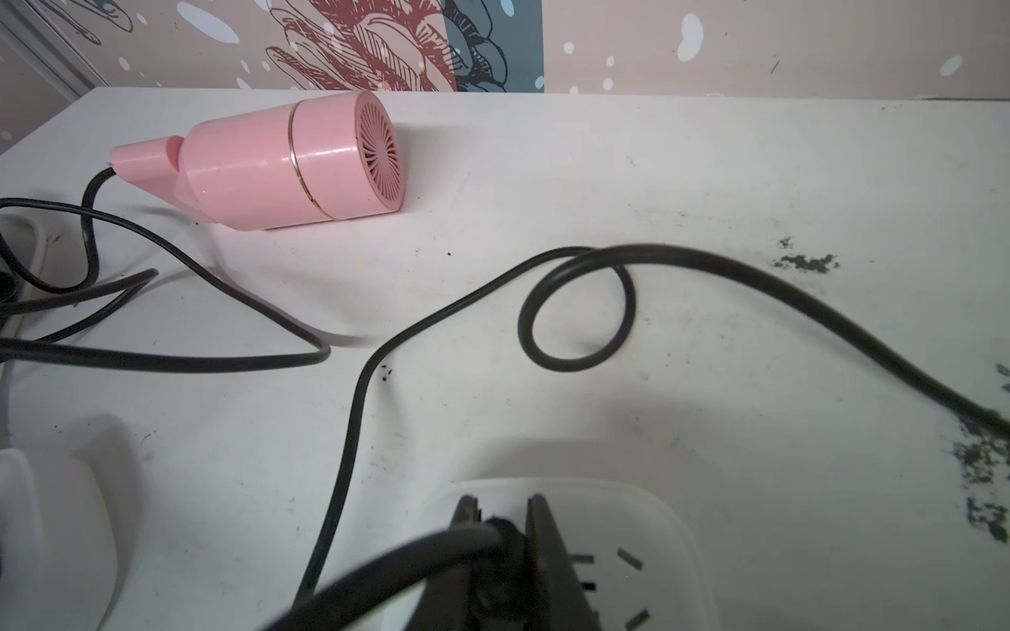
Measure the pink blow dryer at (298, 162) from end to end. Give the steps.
Actual size: about 16.2 cm
Endpoints: (139, 188), (398, 147)
Apparent size = sqrt((398 - 139)^2 + (188 - 147)^2) = 262 px
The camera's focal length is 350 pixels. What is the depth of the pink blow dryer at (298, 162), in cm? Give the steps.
Depth = focal length * actual size / apparent size = 350 * 16.2 / 262 = 21.6 cm
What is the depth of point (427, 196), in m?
0.249
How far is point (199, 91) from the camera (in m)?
0.403
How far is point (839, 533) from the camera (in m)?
0.125
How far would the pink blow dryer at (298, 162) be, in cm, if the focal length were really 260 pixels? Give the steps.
Depth = focal length * actual size / apparent size = 260 * 16.2 / 262 = 16.1 cm
